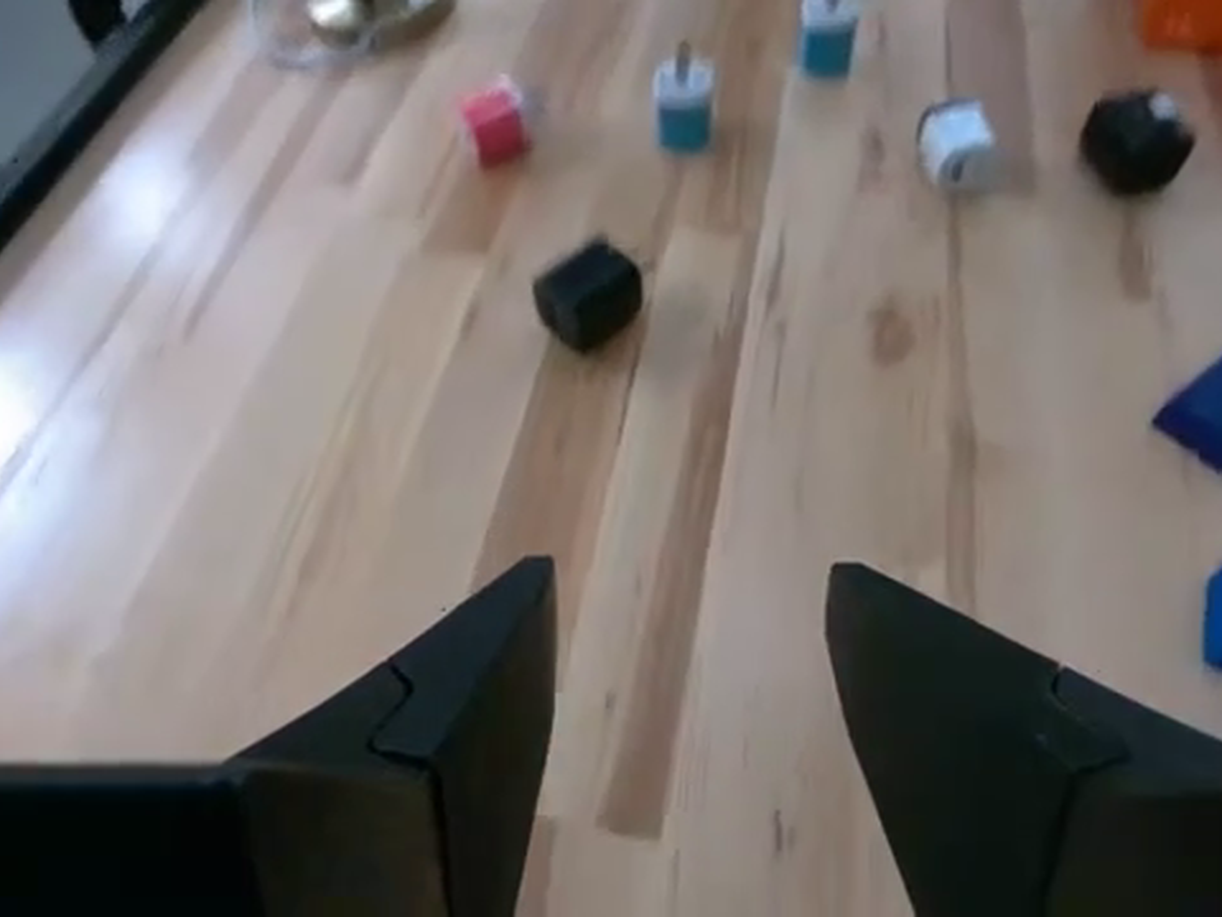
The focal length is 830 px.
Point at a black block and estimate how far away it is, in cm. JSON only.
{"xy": [589, 291], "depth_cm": 35.2}
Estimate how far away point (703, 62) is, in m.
0.484
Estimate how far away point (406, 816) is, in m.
0.052
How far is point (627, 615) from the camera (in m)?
0.305
